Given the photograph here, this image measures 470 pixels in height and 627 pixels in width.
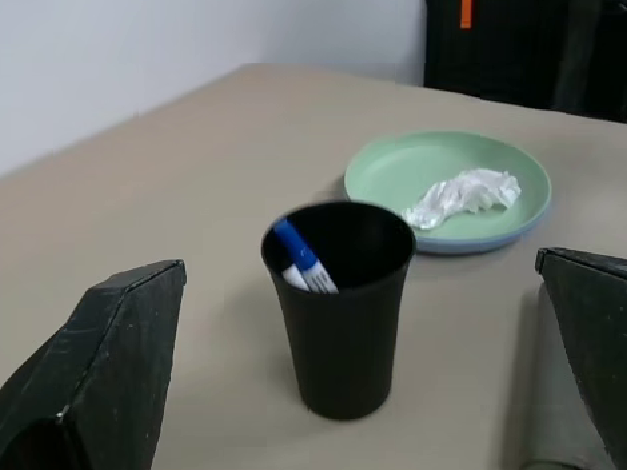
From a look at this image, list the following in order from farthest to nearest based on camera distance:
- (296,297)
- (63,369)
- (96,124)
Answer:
(96,124), (296,297), (63,369)

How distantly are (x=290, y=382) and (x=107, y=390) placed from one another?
0.282m

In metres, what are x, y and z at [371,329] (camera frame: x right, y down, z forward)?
(0.030, 0.049, 0.277)

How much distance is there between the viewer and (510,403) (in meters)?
0.309

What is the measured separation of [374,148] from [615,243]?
0.779 feet

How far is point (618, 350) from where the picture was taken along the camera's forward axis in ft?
0.264

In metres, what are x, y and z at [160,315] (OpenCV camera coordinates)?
(-0.026, 0.014, 0.091)

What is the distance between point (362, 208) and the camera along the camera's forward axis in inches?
12.07

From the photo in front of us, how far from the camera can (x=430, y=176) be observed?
20.34 inches

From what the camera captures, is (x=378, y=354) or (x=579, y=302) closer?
(x=579, y=302)

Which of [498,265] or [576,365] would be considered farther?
[498,265]

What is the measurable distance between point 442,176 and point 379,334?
0.273 metres

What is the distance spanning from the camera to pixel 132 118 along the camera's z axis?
2.357 ft

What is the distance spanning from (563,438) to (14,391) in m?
0.283

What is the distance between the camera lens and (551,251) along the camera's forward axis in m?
0.105

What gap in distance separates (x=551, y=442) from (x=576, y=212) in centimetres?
24.4

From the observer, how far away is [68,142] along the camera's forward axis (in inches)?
28.01

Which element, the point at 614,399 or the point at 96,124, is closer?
the point at 614,399

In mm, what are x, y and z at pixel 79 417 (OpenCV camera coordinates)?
(-27, 21, 61)

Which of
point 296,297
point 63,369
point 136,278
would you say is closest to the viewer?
point 63,369

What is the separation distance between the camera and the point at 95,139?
65.4cm

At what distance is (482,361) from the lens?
1.111 feet
